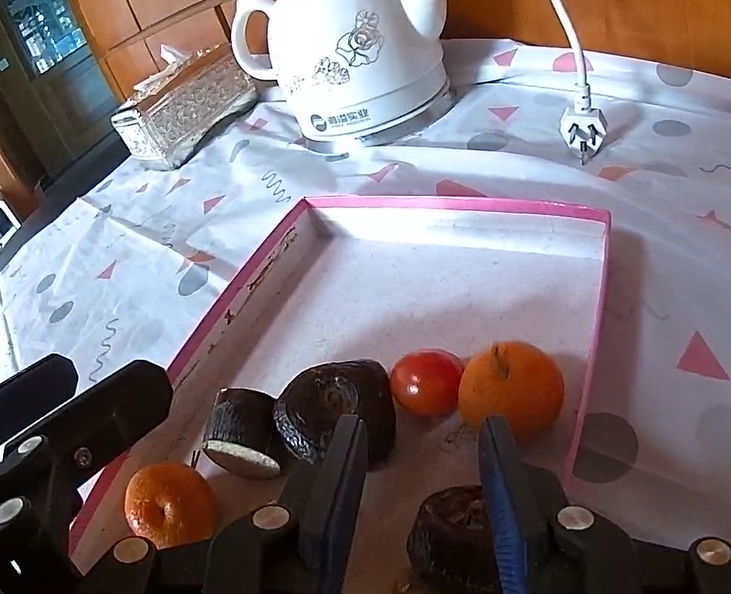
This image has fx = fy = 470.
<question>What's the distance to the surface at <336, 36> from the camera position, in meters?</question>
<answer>0.320 m</answer>
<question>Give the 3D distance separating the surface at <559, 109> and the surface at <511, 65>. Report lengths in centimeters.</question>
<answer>7.0 cm</answer>
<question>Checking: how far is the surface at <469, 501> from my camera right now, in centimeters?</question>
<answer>13.2 cm</answer>
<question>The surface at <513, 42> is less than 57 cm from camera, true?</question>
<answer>yes</answer>
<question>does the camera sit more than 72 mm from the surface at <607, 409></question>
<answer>yes</answer>
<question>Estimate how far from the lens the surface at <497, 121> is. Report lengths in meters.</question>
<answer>0.343 m</answer>
